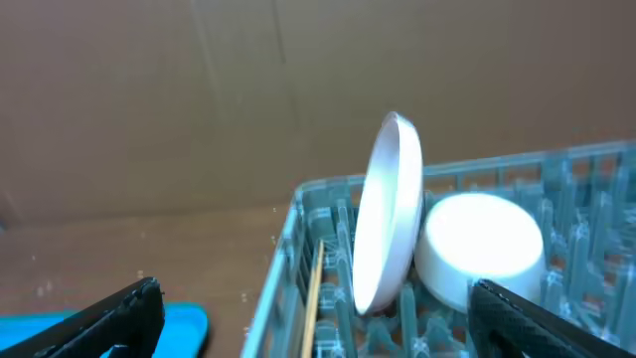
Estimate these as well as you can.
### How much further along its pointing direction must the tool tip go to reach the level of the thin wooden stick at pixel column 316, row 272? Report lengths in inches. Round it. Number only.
9

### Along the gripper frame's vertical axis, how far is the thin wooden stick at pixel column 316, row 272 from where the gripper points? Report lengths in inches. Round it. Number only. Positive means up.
-8

